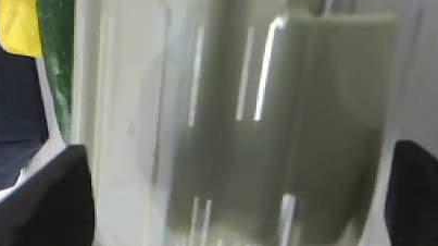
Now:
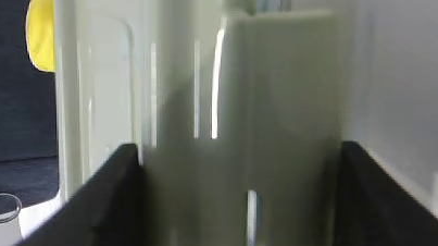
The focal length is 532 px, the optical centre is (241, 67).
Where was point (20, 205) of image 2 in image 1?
out of view
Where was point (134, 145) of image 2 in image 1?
moved
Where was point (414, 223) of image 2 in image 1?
on the gripper
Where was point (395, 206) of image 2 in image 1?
on the gripper
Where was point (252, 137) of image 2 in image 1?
moved
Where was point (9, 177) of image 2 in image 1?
out of view
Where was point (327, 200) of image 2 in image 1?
on the gripper
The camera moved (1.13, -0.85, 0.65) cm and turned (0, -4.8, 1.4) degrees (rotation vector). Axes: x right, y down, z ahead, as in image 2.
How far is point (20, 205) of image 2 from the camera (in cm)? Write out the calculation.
Same point in image 1: out of view, so can't triangulate
Depth ~ 43.6 cm
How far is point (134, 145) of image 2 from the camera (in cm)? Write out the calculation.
Same point in image 1: it moved, so can't triangulate
Depth ~ 11.4 cm
